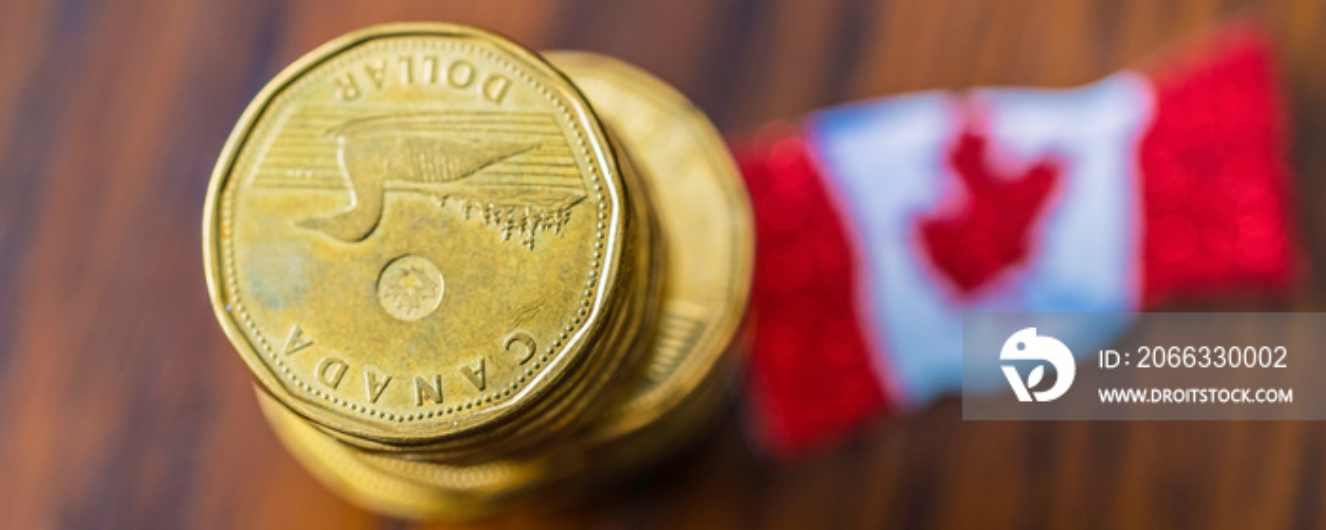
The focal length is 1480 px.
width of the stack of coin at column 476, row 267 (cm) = 2.9
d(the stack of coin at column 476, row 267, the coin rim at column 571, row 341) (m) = 0.007
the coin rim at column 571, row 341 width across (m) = 0.025
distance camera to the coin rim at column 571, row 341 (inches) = 3.4
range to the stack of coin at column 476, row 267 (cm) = 8.6
